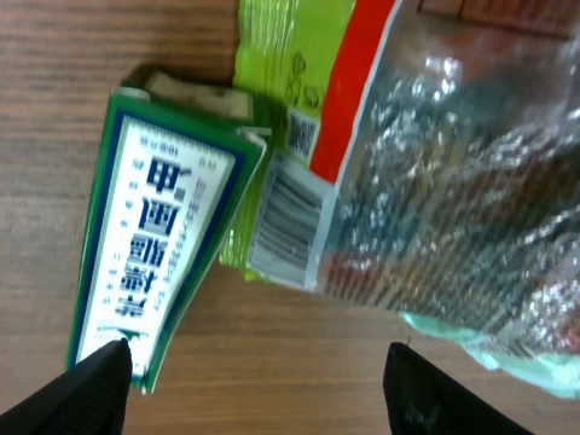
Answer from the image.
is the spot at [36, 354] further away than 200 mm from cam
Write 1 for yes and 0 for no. 0
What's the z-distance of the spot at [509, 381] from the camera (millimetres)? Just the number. 205
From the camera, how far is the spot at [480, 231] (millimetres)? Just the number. 87
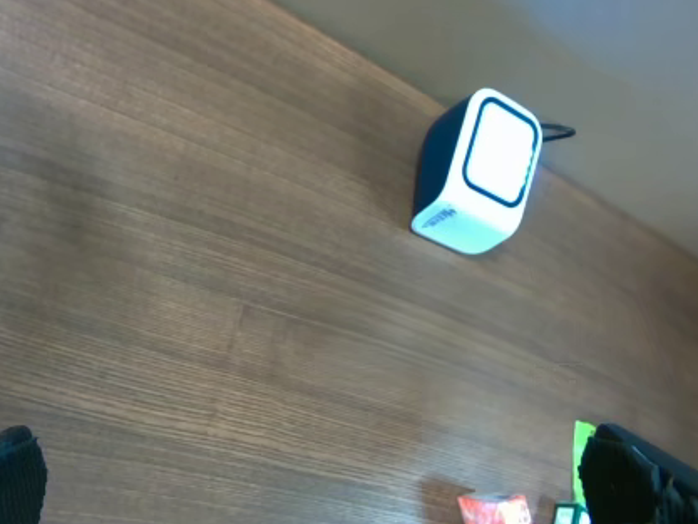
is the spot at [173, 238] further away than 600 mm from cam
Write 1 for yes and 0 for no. 0
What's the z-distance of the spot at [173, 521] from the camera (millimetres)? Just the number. 323
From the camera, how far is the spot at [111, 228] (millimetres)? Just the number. 354
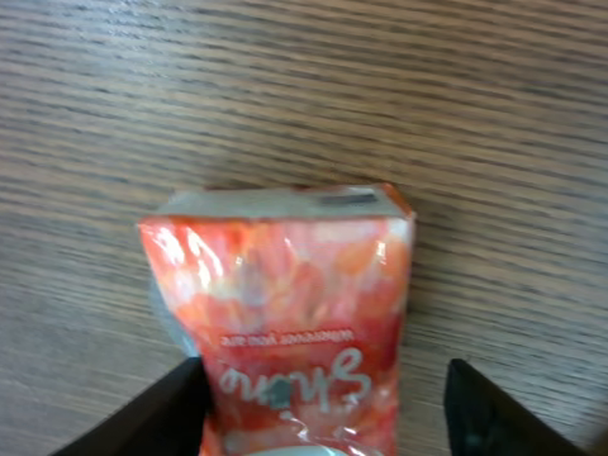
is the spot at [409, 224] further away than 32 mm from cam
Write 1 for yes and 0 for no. 1
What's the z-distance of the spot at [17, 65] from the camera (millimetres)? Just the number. 104
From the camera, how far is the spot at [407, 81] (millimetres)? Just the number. 91
